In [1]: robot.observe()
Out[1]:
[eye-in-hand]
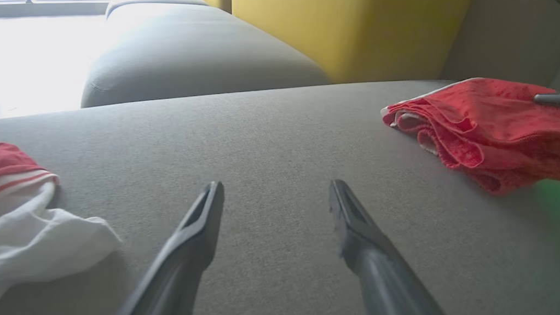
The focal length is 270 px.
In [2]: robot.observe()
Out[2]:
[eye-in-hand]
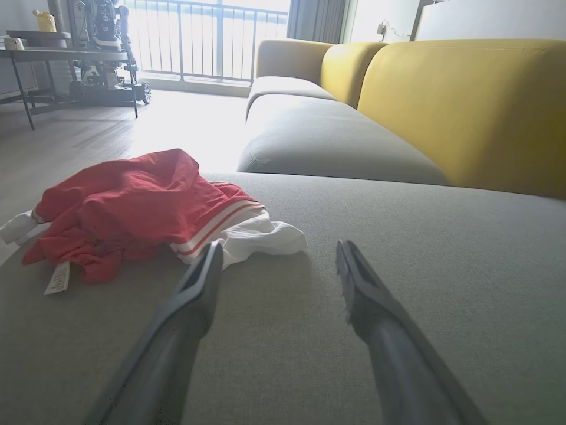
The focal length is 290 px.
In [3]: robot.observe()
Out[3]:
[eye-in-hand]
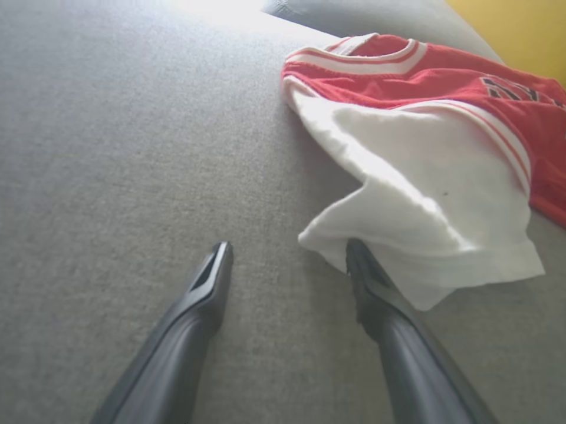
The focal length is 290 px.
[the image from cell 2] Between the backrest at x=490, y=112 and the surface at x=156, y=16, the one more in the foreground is the backrest at x=490, y=112.
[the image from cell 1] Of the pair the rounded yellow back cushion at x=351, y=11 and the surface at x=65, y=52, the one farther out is the surface at x=65, y=52.
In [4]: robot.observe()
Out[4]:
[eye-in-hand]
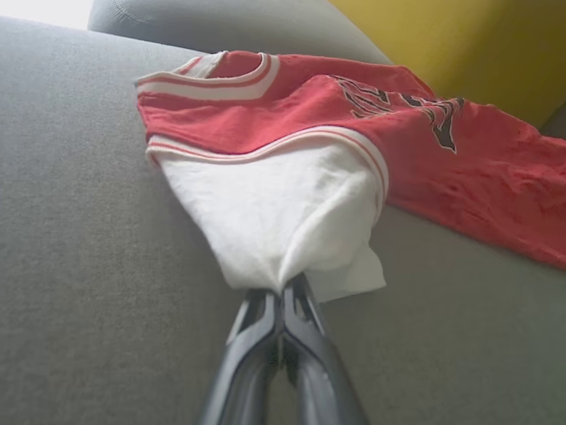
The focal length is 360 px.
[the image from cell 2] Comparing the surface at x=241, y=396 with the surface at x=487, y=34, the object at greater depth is the surface at x=487, y=34.
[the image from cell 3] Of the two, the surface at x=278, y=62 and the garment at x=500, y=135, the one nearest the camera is the garment at x=500, y=135.
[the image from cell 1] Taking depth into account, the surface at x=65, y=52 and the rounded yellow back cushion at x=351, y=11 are 1924 millimeters apart.
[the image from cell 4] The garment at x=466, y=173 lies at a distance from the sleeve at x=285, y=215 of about 227 millimeters.
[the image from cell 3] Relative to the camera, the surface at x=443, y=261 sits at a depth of 101 millimeters.
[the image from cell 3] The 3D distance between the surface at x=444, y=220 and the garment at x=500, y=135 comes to 78 millimeters.
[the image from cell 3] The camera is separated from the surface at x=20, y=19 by 165 millimeters.
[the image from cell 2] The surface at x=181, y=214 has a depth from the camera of 294 millimeters.
